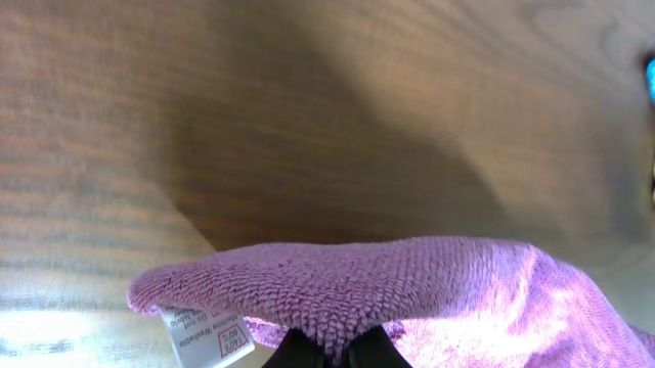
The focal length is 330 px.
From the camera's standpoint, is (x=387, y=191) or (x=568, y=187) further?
(x=568, y=187)

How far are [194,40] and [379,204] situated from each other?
14.3cm

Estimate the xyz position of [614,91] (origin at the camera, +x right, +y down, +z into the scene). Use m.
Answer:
(0.322, -0.106, 0.372)

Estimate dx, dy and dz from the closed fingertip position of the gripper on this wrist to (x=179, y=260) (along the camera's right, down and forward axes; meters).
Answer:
(-0.074, 0.004, 0.069)

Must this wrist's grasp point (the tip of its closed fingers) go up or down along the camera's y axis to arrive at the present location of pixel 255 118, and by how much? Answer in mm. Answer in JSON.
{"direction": "up", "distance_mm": 70}

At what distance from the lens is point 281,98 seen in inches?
7.40

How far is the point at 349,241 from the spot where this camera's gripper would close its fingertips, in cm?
11.6

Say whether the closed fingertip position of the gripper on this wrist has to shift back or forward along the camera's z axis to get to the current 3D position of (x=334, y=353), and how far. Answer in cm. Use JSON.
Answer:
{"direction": "back", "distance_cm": 2.9}

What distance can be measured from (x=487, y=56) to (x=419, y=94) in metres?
0.084

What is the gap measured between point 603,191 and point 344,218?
0.331m

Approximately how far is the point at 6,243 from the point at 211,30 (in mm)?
130

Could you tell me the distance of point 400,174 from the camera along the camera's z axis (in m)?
0.229

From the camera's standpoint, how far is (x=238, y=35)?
176mm

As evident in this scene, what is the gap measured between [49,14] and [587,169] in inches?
17.55

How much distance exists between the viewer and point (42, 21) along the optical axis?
0.452ft

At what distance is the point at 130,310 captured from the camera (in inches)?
6.07

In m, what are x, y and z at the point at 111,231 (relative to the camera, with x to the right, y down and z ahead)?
(-0.100, 0.021, 0.150)

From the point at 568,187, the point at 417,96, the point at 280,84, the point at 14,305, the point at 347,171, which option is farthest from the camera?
the point at 568,187

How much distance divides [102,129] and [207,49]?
0.206ft

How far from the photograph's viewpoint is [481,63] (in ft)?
0.873

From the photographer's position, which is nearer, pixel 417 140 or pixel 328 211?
pixel 328 211

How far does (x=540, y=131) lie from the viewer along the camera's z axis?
0.305 m

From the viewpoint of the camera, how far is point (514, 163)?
287mm

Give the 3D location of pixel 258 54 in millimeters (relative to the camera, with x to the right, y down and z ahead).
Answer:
(-39, -71, 181)

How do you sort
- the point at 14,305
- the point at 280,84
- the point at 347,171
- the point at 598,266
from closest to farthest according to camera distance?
the point at 14,305 → the point at 280,84 → the point at 347,171 → the point at 598,266

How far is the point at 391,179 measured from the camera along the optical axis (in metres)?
0.225
